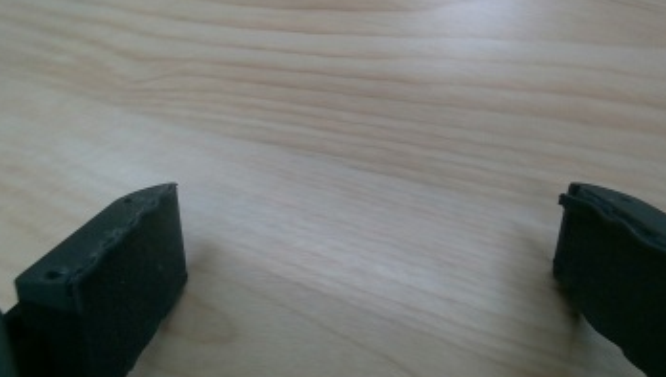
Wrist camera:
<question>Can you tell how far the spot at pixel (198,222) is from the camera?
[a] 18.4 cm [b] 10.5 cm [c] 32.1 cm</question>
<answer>b</answer>
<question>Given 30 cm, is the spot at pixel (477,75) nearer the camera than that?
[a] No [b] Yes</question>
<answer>b</answer>
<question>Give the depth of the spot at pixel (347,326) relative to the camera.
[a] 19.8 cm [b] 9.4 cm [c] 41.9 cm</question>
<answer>b</answer>
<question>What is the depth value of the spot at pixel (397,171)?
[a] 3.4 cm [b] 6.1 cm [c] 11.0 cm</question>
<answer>c</answer>
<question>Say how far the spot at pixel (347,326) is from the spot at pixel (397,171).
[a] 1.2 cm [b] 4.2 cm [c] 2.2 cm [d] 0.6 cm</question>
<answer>b</answer>
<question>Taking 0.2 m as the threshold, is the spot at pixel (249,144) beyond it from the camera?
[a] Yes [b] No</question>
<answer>b</answer>
